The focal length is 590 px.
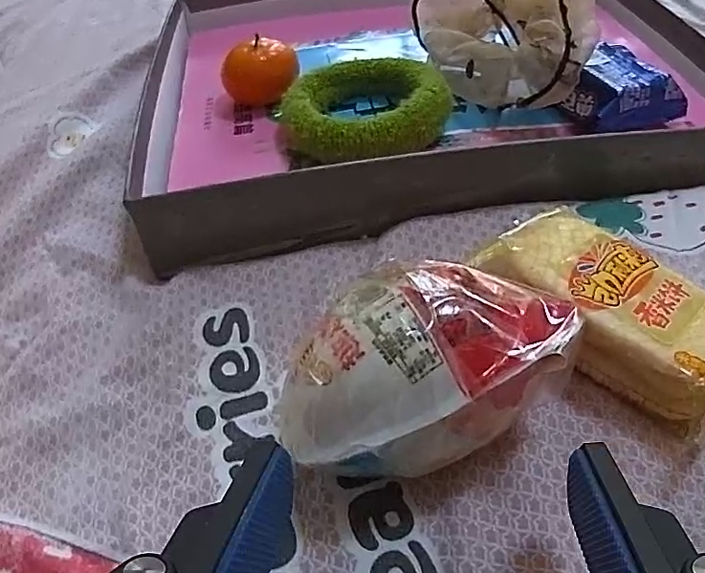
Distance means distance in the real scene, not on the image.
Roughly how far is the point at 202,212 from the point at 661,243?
0.552 ft

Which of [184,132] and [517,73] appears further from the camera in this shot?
[184,132]

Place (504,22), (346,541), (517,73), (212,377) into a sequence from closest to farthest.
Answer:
(346,541) → (212,377) → (517,73) → (504,22)

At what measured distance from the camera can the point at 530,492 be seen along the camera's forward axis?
0.141 metres

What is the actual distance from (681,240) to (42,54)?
41.0cm

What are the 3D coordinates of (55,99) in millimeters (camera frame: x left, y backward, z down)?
(178, -307, -110)

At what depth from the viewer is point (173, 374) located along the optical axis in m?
0.181

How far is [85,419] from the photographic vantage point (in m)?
0.170

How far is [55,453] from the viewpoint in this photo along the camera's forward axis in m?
0.161

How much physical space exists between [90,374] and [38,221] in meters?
0.093

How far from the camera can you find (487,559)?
132mm

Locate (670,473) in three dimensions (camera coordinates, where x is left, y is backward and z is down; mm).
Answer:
(-84, -136, 51)

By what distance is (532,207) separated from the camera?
21.9 centimetres

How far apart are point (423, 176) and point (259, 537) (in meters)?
0.143

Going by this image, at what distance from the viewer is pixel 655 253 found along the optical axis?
19.5 cm

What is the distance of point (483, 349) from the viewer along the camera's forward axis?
12.7 centimetres

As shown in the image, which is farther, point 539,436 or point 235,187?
point 235,187

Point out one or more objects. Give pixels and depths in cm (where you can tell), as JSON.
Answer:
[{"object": "beige pouch", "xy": [508, 38], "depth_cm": 26.4}, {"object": "yellow wafer pack", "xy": [647, 325], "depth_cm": 14.2}, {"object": "green fuzzy ring", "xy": [364, 110]}, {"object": "shallow grey tray", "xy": [465, 196], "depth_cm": 21.7}, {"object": "blue packet", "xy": [632, 96], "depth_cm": 23.7}]
